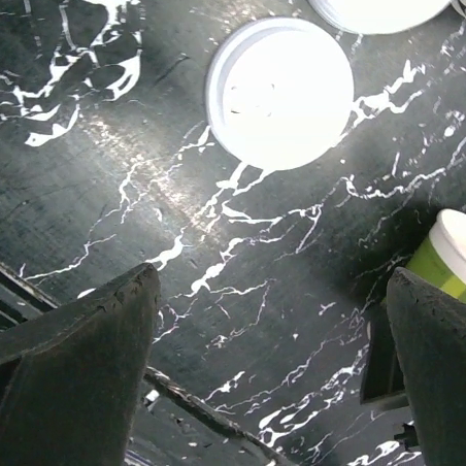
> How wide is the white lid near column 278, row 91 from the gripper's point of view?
Around 8.9 cm
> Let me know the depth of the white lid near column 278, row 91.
Around 25.5 cm
